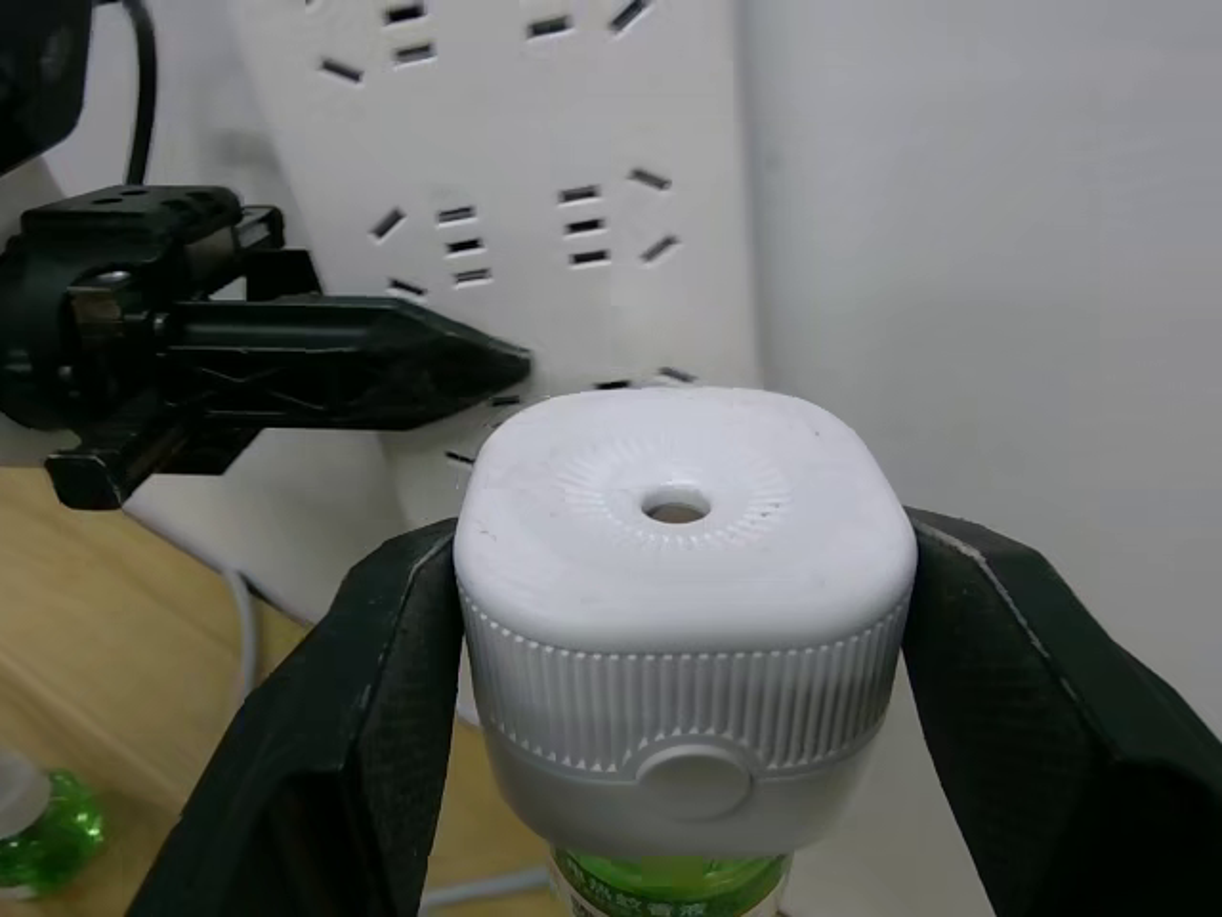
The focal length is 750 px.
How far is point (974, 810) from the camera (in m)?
0.075
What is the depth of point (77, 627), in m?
0.406
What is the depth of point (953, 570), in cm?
8.1
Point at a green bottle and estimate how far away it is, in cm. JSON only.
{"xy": [659, 887], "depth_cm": 9.8}
